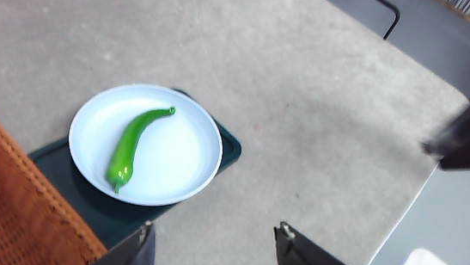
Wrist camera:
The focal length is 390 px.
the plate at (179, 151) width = 20.1 cm
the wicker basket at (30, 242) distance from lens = 41.9 cm
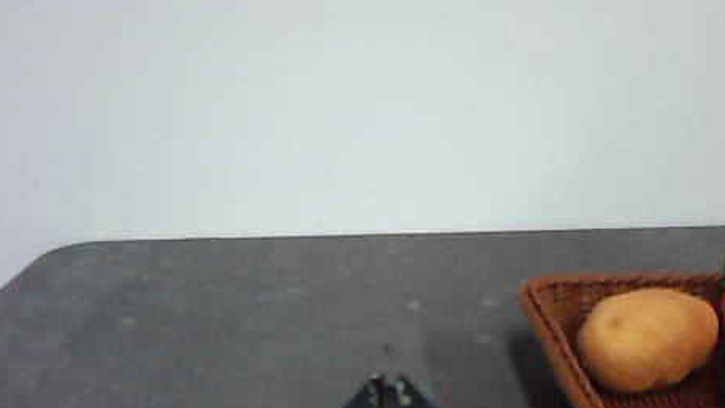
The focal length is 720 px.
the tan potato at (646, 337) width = 8.2 cm
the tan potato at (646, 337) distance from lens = 42.8 cm
